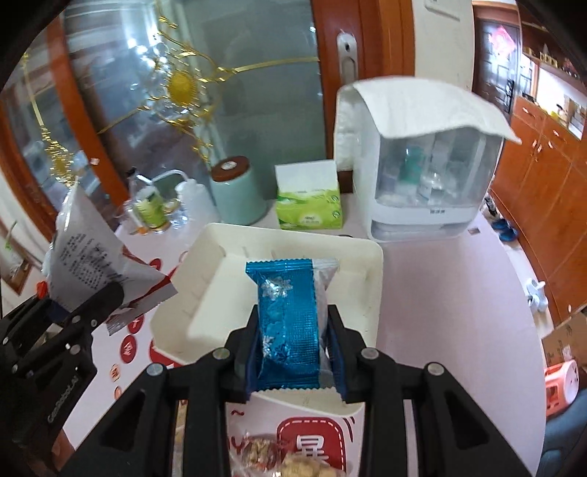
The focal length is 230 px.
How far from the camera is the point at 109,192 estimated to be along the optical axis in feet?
1.66

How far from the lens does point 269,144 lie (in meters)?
0.47

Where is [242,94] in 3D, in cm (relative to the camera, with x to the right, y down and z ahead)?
(-10.8, -32.7, 37.2)

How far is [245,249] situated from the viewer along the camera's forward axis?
1.371 feet

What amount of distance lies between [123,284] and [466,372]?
447mm

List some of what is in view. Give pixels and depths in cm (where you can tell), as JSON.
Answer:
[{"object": "green tissue pack", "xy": [310, 209], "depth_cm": 42.7}, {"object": "white lidded storage box", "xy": [433, 158], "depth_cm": 27.9}, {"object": "white tray", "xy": [371, 279]}, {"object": "mint canister", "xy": [239, 191], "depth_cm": 43.1}, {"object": "blue foil snack packet", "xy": [288, 323], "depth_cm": 8.9}]

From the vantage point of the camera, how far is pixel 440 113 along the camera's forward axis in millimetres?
205

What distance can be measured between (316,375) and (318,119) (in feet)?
1.58

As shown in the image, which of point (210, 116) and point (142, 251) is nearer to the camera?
point (210, 116)

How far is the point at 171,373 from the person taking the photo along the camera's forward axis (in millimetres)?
62

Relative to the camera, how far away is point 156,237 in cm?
52.9

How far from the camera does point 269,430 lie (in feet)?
0.80

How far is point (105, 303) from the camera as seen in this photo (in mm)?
106

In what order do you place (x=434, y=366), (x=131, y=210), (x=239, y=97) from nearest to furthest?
1. (x=434, y=366)
2. (x=239, y=97)
3. (x=131, y=210)

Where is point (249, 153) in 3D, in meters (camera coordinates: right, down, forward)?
(-0.107, -0.235, 0.490)

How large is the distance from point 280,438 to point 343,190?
0.51 meters

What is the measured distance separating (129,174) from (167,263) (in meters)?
0.24

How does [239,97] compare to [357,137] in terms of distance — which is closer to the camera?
[357,137]
